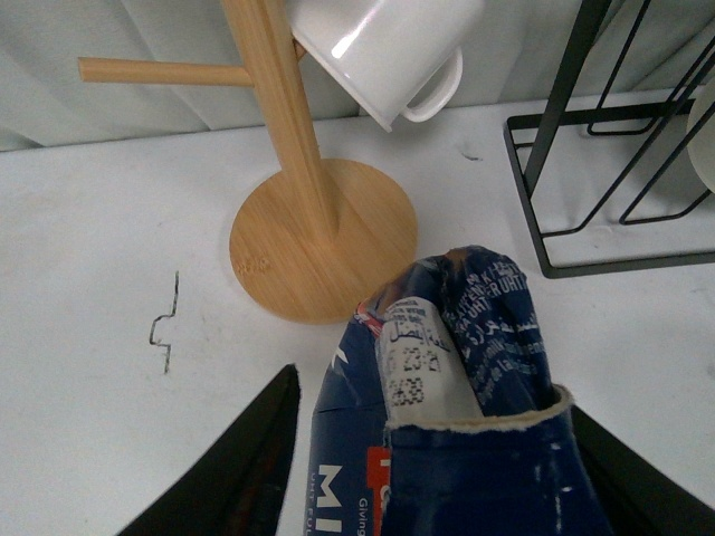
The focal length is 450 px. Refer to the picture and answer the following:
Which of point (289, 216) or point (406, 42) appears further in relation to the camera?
point (289, 216)

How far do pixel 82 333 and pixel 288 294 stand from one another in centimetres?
14.4

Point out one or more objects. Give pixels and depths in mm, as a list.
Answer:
- wooden mug tree [323,240]: 286 mm

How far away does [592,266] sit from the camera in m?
0.28

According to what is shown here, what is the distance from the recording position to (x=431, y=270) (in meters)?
0.08

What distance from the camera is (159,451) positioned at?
0.25 m

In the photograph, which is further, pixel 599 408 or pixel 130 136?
pixel 130 136

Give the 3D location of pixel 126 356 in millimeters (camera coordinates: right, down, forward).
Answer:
(-147, 52, 283)

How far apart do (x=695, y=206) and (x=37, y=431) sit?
421 millimetres

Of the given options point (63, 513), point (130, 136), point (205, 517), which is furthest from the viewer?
point (130, 136)

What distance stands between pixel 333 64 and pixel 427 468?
0.16 m

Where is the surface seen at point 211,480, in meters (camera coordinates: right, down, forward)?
(-0.022, 0.031, 0.066)

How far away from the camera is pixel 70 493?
9.75 inches

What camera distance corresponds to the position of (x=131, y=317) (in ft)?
0.97

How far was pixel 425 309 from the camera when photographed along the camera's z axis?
0.233 ft

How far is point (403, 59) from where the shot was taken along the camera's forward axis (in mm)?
183

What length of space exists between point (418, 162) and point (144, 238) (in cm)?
21.0

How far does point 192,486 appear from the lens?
65 mm
